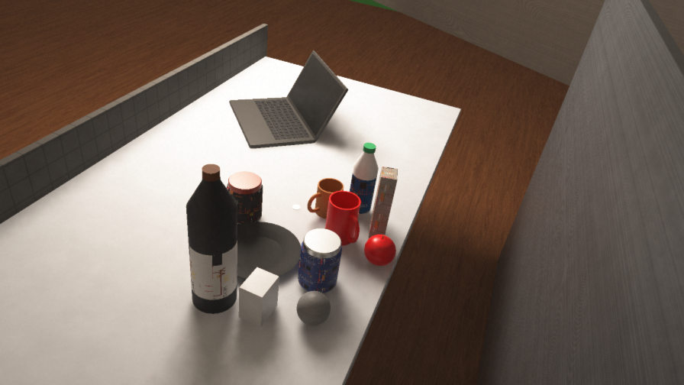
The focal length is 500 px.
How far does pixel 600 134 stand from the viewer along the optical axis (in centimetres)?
108.4

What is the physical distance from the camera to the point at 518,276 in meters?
1.542

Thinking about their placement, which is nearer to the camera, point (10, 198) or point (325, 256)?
point (325, 256)

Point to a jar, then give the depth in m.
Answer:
(246, 195), 1.160 m

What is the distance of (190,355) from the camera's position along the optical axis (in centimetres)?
90.6

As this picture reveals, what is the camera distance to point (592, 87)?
134.3 centimetres

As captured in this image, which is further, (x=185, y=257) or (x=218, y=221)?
(x=185, y=257)

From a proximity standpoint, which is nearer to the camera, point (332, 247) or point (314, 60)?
point (332, 247)

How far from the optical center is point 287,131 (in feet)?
5.208

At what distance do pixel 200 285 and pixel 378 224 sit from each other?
0.437 meters

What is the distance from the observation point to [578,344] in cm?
78.7

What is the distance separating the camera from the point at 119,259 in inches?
42.27

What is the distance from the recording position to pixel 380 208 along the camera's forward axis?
1160 mm

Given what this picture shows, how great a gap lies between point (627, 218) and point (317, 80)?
3.625 ft

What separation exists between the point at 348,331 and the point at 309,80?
95.7 centimetres

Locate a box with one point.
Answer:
(258, 296)

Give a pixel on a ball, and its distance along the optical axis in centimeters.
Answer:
(313,308), 95.5 centimeters

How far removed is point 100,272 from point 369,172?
0.626 metres

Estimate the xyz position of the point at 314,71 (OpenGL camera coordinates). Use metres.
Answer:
(-0.090, 0.401, -1.674)

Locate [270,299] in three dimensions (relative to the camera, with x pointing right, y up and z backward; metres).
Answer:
(-0.137, -0.205, -0.972)
